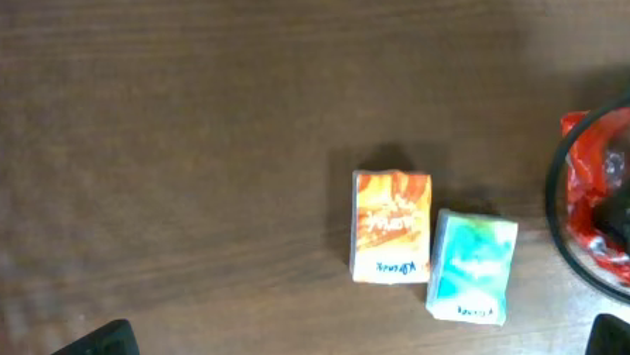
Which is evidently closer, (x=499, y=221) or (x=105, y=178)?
(x=499, y=221)

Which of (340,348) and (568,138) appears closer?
(568,138)

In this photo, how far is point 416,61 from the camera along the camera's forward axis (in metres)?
0.330

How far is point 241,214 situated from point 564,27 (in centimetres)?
27.9

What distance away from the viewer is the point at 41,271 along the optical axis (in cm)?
34.0

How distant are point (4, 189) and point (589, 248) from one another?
0.415 m

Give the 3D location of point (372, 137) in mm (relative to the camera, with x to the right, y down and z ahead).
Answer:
(43, -29, 333)

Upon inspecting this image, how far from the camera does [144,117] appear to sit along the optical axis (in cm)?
33.5

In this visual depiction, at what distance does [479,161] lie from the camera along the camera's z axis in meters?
0.332

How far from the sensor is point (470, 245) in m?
0.302

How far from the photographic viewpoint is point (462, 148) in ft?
1.089

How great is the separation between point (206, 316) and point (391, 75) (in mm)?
220

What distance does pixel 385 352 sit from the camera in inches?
13.31

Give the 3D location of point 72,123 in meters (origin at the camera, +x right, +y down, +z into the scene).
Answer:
(-0.166, -0.038, 0.337)

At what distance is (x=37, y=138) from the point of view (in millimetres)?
337

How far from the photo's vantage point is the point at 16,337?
342mm

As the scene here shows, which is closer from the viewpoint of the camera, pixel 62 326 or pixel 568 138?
pixel 568 138

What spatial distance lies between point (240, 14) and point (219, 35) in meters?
0.021

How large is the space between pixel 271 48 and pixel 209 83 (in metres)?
0.050

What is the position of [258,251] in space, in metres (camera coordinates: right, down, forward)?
(-0.040, 0.054, 0.337)

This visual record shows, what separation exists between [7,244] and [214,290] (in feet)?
0.475
